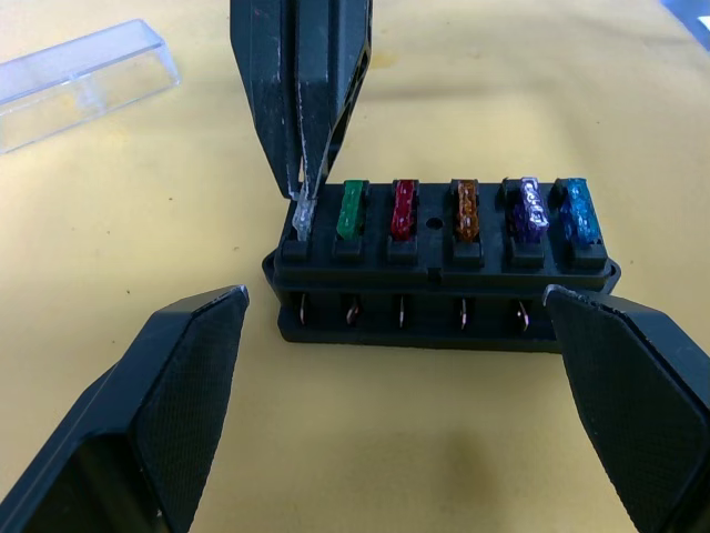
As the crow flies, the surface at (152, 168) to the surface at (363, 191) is 11 cm.
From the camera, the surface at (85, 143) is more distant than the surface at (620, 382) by 13 cm.
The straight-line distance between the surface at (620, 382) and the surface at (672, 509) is 2 cm.
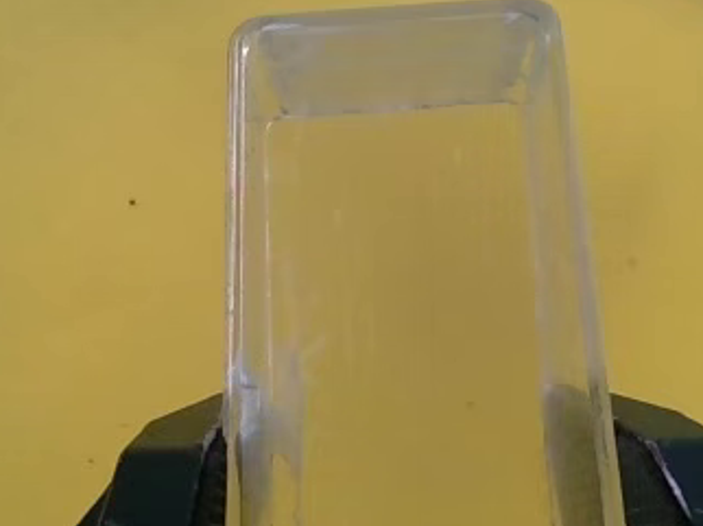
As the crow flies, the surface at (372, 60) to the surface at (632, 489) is 6 cm.
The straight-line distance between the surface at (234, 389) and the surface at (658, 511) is 4 cm.
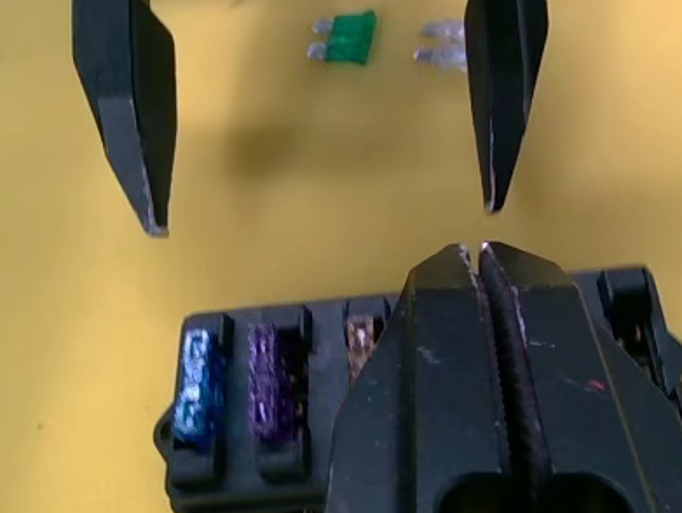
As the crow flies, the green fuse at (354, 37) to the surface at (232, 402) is 11 cm.
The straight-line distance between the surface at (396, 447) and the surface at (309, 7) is 17 cm.
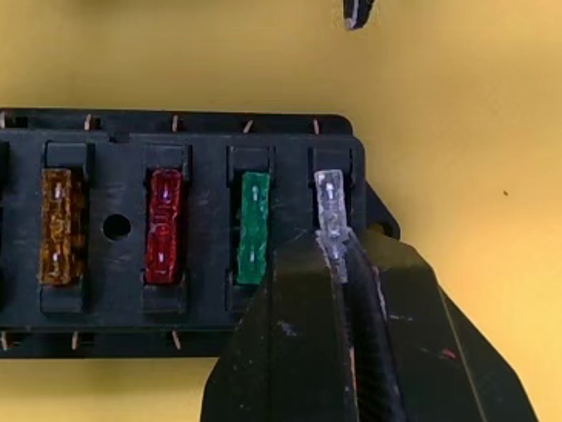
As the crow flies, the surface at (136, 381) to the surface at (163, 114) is 6 cm.
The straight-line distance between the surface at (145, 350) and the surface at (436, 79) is 9 cm.
